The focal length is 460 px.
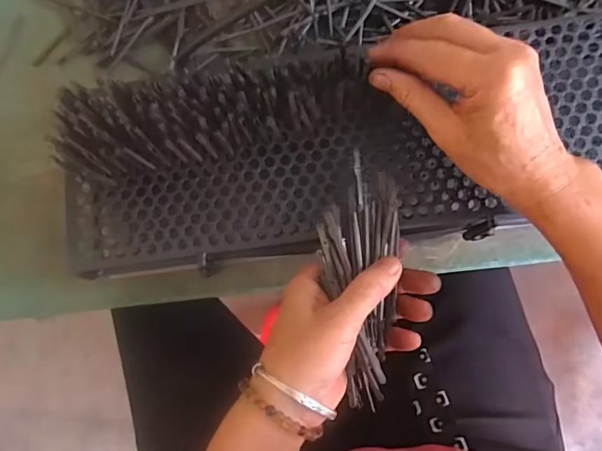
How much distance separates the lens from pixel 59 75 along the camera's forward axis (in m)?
0.456

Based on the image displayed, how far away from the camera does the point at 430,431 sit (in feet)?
1.316

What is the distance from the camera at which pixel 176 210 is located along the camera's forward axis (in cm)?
34.2

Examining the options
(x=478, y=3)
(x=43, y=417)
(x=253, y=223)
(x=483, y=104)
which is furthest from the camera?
(x=43, y=417)

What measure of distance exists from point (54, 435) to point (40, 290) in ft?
2.441

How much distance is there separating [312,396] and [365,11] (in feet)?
1.097

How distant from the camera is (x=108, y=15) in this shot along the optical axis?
0.454 meters

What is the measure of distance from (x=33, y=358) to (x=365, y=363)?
95.3 cm

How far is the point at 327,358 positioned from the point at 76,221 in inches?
8.65

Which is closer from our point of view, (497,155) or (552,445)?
(497,155)

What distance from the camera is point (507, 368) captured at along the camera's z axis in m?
0.441

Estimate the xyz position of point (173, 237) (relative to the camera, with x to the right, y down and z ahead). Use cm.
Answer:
(-9.4, 0.8, 33.8)

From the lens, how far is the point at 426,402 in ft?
1.373

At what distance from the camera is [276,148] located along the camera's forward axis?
0.342 meters

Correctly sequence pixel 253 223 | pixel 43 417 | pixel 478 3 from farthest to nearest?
1. pixel 43 417
2. pixel 478 3
3. pixel 253 223

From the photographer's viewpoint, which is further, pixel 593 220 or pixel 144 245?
pixel 144 245

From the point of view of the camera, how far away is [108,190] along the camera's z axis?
350 millimetres

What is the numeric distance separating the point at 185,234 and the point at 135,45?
0.226 metres

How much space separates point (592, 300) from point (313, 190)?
192 millimetres

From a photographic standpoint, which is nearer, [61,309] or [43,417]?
[61,309]

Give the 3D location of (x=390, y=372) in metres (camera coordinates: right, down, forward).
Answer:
(0.086, 0.142, 0.443)

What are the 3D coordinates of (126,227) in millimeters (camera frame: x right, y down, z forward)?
(-130, 1, 343)

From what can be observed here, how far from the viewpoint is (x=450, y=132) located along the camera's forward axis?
10.59 inches
